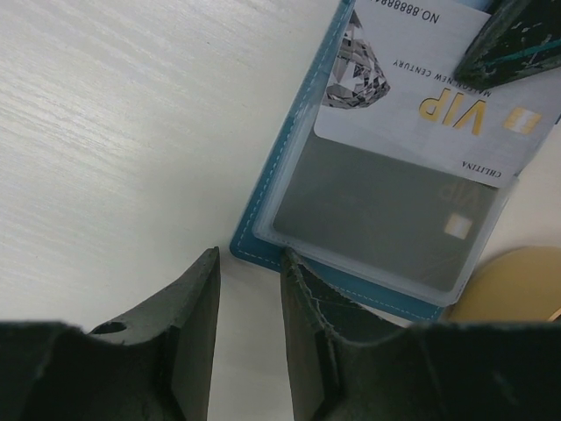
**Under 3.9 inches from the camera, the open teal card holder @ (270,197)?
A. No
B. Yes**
A

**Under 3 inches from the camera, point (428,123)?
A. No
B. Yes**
A

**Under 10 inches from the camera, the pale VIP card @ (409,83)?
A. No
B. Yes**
B

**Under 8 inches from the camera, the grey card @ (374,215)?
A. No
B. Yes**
B

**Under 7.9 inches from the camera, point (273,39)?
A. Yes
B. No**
A

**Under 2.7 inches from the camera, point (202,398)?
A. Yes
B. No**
B

